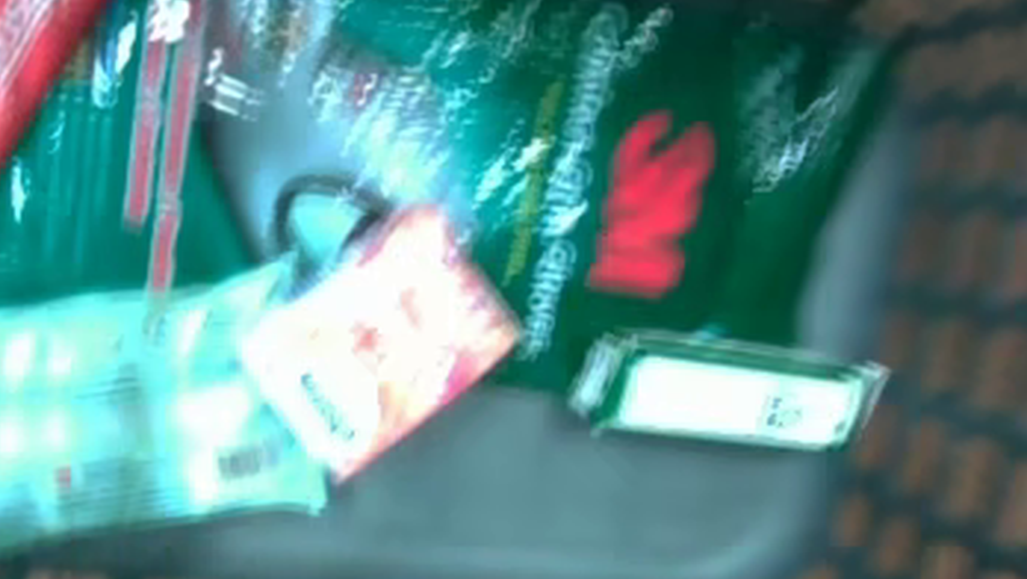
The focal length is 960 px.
Edge to edge, how wide is the green packet located at <680, 385>, in centimetres? Leave out the unit.
Answer:
3.4
How long is the green packet located at <680, 385> from one end to the other, in centimetres? Leave out the unit.
Answer:
10.5
Depth to the green packet located at <680, 385>, please. Measure in centimetres. Leave out the unit.
Answer:
31.9
